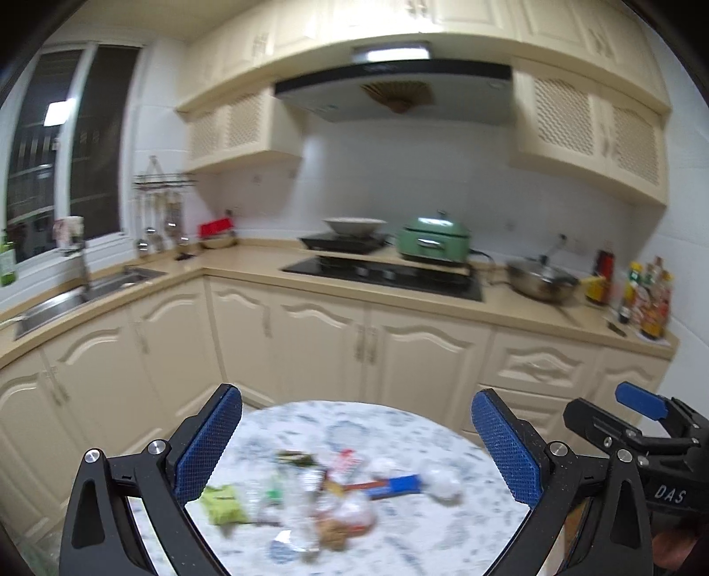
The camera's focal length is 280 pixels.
Farther one, the white patterned cloth @ (419, 536) or the green cooker @ (439, 239)? The green cooker.
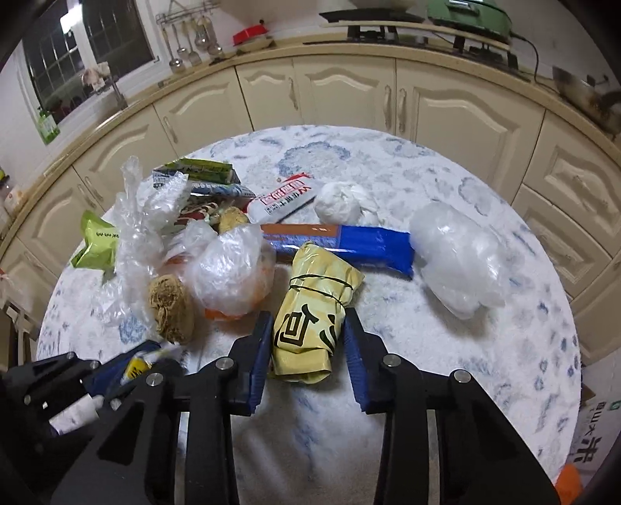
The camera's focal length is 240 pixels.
Farther one, the green wrapper @ (102, 256) or the gold sachet @ (324, 282)? The green wrapper.
